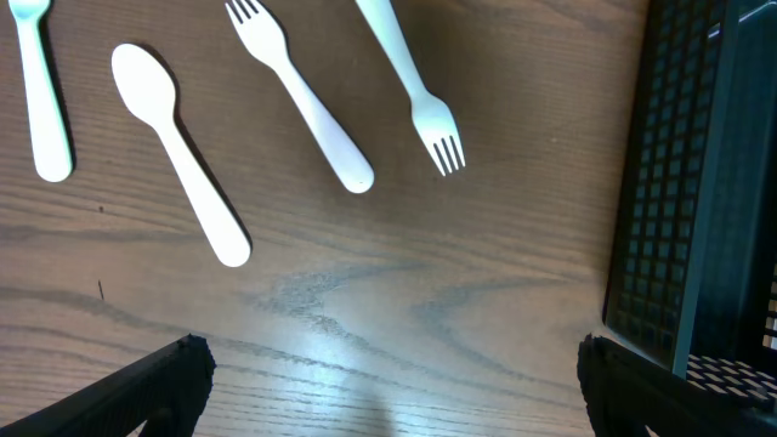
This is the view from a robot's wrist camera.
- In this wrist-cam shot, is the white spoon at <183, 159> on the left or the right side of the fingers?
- Left for the white spoon at <183, 159>.
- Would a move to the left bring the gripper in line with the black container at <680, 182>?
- No
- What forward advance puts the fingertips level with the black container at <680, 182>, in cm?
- Roughly 13.4 cm ahead of the tips.
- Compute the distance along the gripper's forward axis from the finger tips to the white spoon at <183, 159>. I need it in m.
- Approximately 0.184 m.
